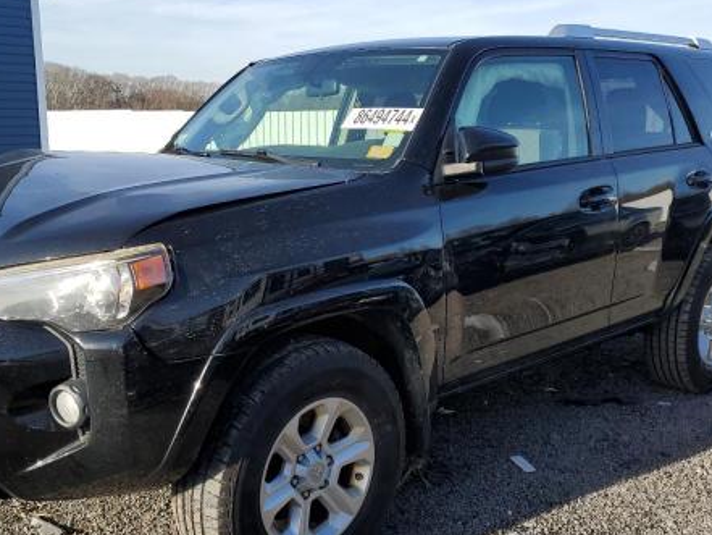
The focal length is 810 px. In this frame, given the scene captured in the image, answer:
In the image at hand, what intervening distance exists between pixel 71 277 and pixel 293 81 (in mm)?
1957

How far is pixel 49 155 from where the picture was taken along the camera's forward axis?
3474mm

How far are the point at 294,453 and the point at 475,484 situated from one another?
1.27m

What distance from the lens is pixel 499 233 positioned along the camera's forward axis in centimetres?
332

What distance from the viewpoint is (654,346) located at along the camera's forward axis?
15.8 feet

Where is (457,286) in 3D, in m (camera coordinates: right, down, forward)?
(0.39, 0.08, 3.15)

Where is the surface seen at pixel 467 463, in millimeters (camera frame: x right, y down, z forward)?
(533, 937, 3872)

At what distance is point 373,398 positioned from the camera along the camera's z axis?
2831mm

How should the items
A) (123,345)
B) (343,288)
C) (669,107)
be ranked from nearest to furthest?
(123,345) → (343,288) → (669,107)

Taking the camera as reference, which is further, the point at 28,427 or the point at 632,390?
the point at 632,390

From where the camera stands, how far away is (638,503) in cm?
354

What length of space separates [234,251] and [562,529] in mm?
1834

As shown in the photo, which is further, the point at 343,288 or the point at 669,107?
the point at 669,107

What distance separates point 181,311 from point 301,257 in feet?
1.50

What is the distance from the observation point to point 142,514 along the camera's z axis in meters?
3.28

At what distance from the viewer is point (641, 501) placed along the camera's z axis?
3.55 meters

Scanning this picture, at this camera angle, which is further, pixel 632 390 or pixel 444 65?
pixel 632 390

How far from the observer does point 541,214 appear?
3.51m

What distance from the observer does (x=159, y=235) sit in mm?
2360

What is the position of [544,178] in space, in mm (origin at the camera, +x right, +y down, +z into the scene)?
(825, -388, 3590)

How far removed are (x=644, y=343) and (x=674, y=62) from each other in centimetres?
163

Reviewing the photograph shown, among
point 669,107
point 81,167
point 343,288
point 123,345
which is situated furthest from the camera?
point 669,107

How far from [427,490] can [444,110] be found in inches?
64.7
